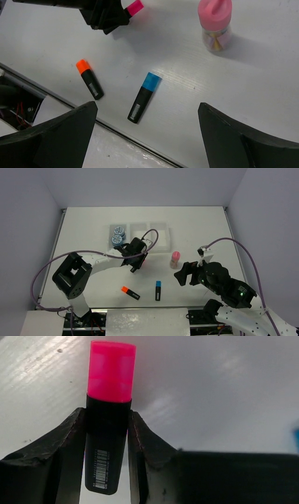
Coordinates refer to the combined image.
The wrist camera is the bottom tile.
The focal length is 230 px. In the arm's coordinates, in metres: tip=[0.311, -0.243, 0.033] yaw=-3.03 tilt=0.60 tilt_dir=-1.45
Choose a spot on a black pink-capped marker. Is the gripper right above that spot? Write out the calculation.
Black pink-capped marker: pixel (112, 370)
Where the gripper would land: (107, 415)
Error right in the image ≈ 0.004 m
Error up in the image ≈ 0.033 m
Image right, in the arm's axes = (cos(yaw), sin(yaw)) = (cos(-3.03), sin(-3.03)) = (-0.994, -0.111)
Image up, in the arm's axes = (-sin(yaw), cos(yaw)) = (0.111, -0.994)
Move = error right × image right + error up × image up = 0.004 × (-0.994, -0.111) + 0.033 × (0.111, -0.994) = (0.000, -0.033) m
Goal = tip + move = (0.311, -0.243) + (0.000, -0.033) = (0.311, -0.276) m
Distance to move = √(0.000² + (-0.033)²) = 0.033 m
Lined up (within 0.02 m)? 0.033 ≥ 0.02, so no
